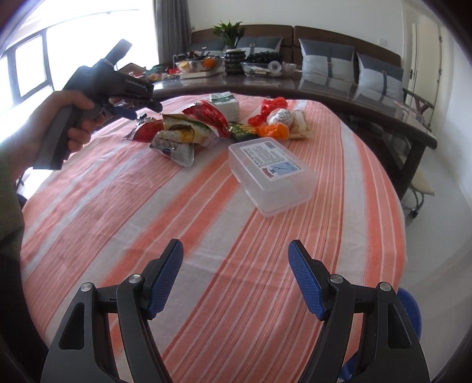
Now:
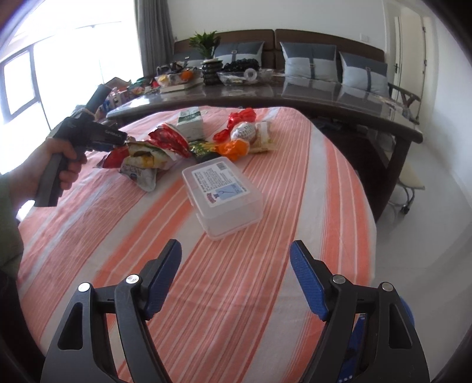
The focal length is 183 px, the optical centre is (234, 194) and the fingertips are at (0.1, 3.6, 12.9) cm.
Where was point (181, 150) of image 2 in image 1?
[221, 128]
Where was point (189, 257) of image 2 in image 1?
[240, 235]
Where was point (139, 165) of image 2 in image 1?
[176, 139]
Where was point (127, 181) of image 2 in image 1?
[158, 156]
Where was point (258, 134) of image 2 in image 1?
[295, 121]
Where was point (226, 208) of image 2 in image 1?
[283, 183]
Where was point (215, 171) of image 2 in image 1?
[264, 149]
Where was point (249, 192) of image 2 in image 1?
[303, 170]
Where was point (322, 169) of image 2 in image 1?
[356, 159]
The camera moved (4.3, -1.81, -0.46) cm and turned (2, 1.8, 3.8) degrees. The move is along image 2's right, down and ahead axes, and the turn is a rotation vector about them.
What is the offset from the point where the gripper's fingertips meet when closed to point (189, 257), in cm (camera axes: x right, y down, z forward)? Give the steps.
Same point in image 1: (240, 235)
Lens distortion: too large to triangulate
Estimated depth ≈ 15.1 cm
Right of the camera ≈ -4.0 cm
Down from the camera ≈ 5.6 cm
From the fingertips = (right, down, depth) − fingertips = (-4.0, 5.6, 15.1) − (0.1, 3.6, 12.9) = (-4.1, 2.0, 2.2) cm
Would closing now pinch that exact spot? no
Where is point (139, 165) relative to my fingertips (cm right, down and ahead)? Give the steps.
Same point in image 1: (176, 139)
Lens distortion: too large to triangulate
Estimated depth ≈ 21.8 cm
Right of the camera ≈ -12.6 cm
Down from the camera ≈ -3.9 cm
From the fingertips = (right, down, depth) − fingertips = (-12.6, -3.9, 21.8) − (0.1, 3.6, 12.9) = (-12.7, -7.5, 8.9) cm
Would closing now pinch that exact spot? no
